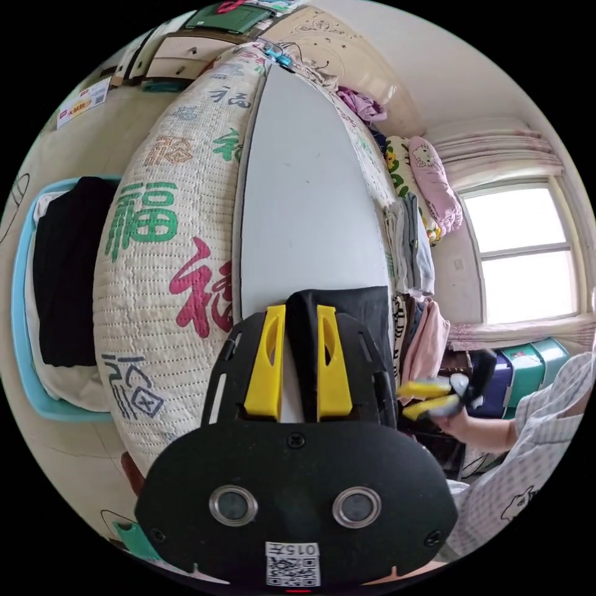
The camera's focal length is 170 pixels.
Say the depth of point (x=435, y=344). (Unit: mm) approx. 519mm
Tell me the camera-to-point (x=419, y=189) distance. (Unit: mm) approx. 916mm
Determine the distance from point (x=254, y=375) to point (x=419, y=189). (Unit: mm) approx. 1489mm
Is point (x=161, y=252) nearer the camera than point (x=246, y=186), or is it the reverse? point (x=161, y=252)
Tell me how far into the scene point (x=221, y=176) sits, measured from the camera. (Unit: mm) approx. 190mm
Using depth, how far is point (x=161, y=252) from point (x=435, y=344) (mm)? approx. 770mm
